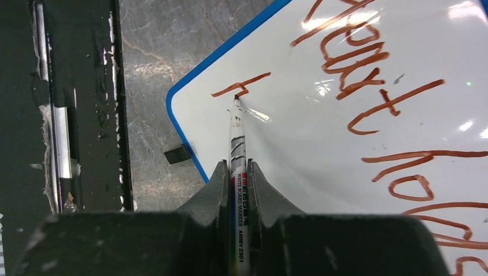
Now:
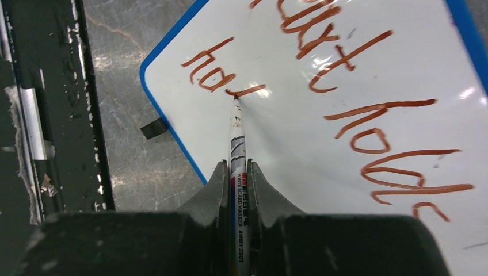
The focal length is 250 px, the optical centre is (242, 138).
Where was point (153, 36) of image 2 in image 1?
[184, 61]
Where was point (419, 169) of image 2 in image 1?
[466, 221]
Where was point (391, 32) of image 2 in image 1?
[442, 81]
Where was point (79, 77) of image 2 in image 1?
[110, 98]
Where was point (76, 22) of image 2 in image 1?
[112, 45]
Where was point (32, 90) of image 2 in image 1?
[64, 109]
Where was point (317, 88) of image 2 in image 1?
[356, 130]
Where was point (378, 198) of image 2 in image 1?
hidden
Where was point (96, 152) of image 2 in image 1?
[120, 173]
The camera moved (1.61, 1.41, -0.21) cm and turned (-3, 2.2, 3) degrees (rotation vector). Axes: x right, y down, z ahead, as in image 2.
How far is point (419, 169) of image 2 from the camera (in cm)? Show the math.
Same point in image 1: (466, 221)
Lens distortion: small
With the camera's turn undone = (466, 221) rotated by (3, -2.2, -3) degrees = (450, 193)
Disparity in x = 450 - 419 = 31 px
Pixels from centre = 450 - 242 = 208 px
Depth = (focal length · move right - pixels from centre · move ahead) / disparity = (250 · 1.61 - 208 · (-0.21)) / 31 = (402.5 - (-43.68)) / 31 = 446.18 / 31 = 14.4 cm
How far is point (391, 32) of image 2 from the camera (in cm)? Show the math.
Same point in image 1: (442, 81)
Lens distortion: small
With the camera's turn undone = (442, 81) rotated by (3, -2.2, -3) degrees = (426, 59)
Disparity in x = 426 - 391 = 35 px
Pixels from centre = 426 - 242 = 184 px
Depth = (focal length · move right - pixels from centre · move ahead) / disparity = (250 · 1.61 - 184 · (-0.21)) / 35 = (402.5 - (-38.64)) / 35 = 441.14 / 35 = 12.6 cm
